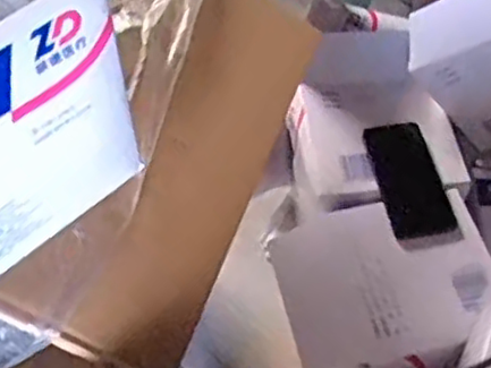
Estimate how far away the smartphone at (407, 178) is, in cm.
94.0
